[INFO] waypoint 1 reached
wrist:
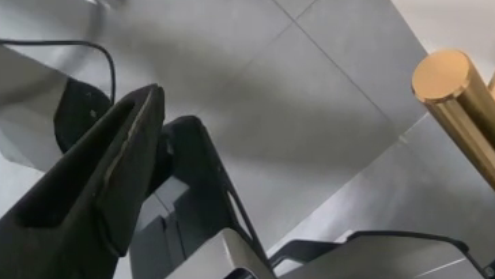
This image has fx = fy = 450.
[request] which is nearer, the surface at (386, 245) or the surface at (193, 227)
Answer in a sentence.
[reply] Of the surface at (386, 245) and the surface at (193, 227), the lower depth value goes to the surface at (193, 227).
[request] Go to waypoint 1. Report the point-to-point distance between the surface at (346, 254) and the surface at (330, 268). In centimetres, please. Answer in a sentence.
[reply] From the surface at (346, 254) to the surface at (330, 268) it is 3.3cm.
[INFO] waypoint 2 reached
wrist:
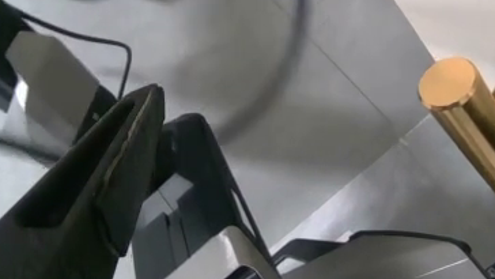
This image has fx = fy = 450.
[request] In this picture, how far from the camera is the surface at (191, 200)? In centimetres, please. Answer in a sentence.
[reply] The distance between the lens and the surface at (191, 200) is 60.5cm.
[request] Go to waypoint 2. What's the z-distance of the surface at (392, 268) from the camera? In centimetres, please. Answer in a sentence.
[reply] The surface at (392, 268) is at a depth of 68.0cm.
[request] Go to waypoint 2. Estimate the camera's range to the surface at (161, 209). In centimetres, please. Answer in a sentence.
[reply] From the lens, the surface at (161, 209) is about 63.0cm away.
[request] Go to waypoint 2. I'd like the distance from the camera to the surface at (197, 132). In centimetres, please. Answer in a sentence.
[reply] In camera coordinates, the surface at (197, 132) has a depth of 67.7cm.
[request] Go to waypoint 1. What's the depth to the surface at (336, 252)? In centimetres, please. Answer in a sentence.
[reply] Looking through the camera, the surface at (336, 252) is about 74.7cm away.
